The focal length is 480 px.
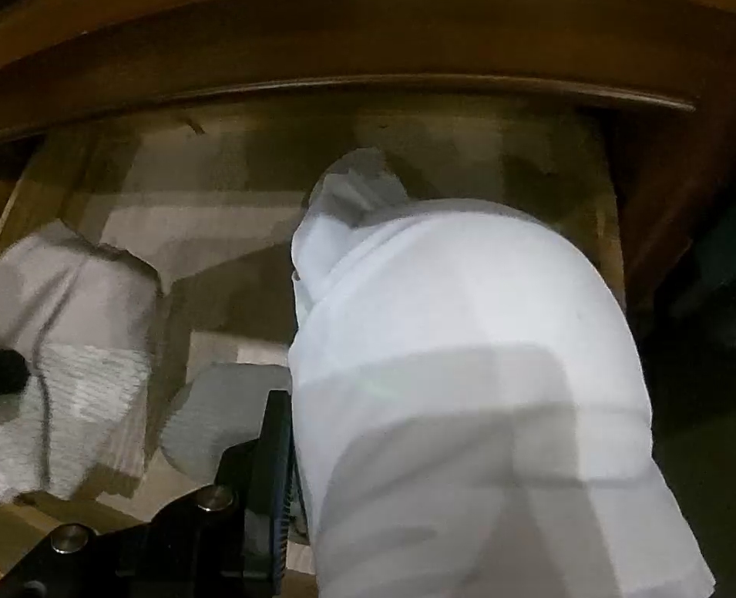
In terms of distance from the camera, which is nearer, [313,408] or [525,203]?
[313,408]

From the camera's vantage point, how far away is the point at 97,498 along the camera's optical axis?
0.778 ft

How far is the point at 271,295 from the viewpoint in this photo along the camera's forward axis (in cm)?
27.1

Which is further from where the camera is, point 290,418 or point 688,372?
point 688,372

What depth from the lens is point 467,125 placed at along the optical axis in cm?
29.0

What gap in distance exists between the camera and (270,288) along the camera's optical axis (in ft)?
0.895

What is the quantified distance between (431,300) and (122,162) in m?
0.335

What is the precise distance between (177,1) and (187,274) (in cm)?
22.9

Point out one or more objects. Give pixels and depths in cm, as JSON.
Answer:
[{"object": "lacy garment", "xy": [72, 370], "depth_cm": 17.2}]

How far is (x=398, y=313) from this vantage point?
0.311ft

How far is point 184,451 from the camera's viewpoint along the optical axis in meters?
0.185

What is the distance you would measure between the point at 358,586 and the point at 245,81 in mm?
139

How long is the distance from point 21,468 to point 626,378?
21.1 cm

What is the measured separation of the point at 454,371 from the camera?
8.4 centimetres

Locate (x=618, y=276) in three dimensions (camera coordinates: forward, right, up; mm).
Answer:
(170, 100, 8)

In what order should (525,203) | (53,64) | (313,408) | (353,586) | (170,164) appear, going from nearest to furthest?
1. (353,586)
2. (313,408)
3. (53,64)
4. (525,203)
5. (170,164)

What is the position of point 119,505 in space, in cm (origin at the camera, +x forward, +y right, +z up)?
(23.4, -14.3, -12.5)

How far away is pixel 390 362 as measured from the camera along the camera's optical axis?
9.1cm
